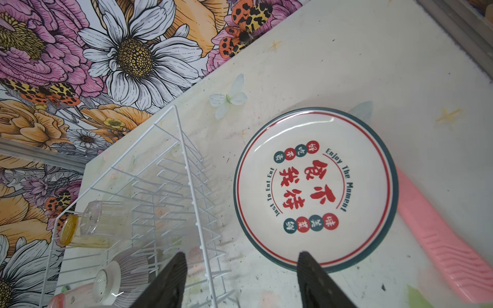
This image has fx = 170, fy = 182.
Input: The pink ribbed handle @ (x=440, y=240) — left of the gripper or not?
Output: no
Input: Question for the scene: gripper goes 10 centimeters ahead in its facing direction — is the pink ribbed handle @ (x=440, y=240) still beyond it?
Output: no
